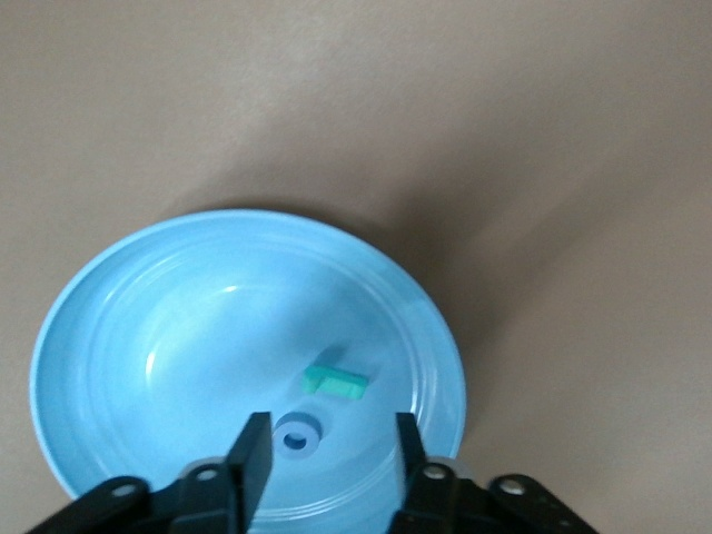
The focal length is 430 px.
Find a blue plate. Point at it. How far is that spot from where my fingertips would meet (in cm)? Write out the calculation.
Where the fingertips would meet: at (332, 435), depth ≈ 16.4 cm
Blue plate: at (134, 289), depth ≈ 19.2 cm
Forward = object depth - fingertip depth = 19.2 - 16.4 = 2.8 cm
Right of the fingertips ≈ -9.0 cm
Down from the fingertips ≈ -5.4 cm
Distance = sqrt(forward^2 + right^2 + down^2) = sqrt(2.8^2 + (-9.0)^2 + (-5.4)^2) = 10.9 cm
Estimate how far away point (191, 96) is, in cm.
17.8
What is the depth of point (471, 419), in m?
0.232
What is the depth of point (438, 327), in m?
0.189
